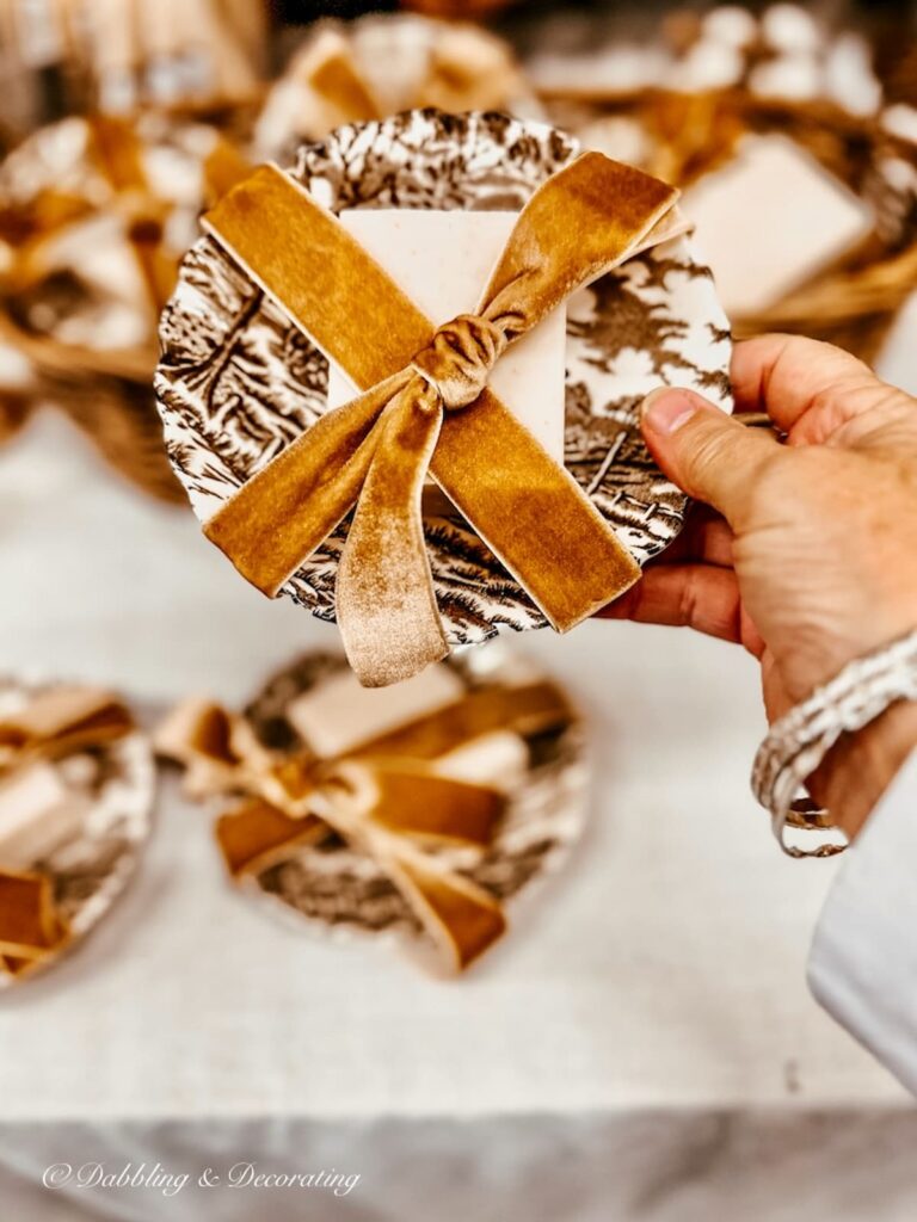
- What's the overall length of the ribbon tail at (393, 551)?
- 8.4 centimetres
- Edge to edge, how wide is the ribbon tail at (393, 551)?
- 2.3 centimetres
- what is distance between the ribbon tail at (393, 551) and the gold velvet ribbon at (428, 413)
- 4.3 centimetres
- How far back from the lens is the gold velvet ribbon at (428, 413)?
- 42.1 centimetres
